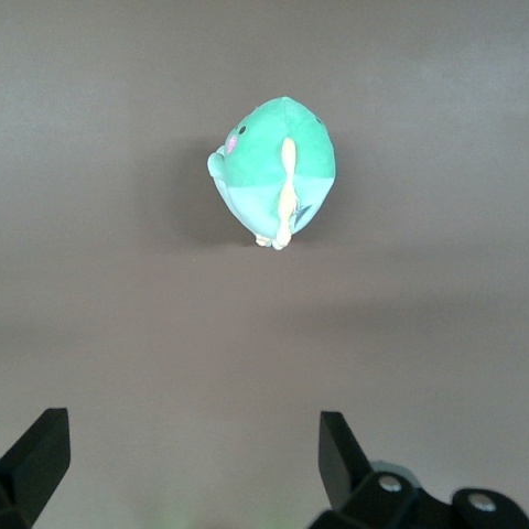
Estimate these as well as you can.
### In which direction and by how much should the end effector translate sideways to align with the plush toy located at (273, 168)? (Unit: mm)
right by 53 millimeters

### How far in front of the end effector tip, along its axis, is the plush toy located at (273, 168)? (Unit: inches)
8.4 inches

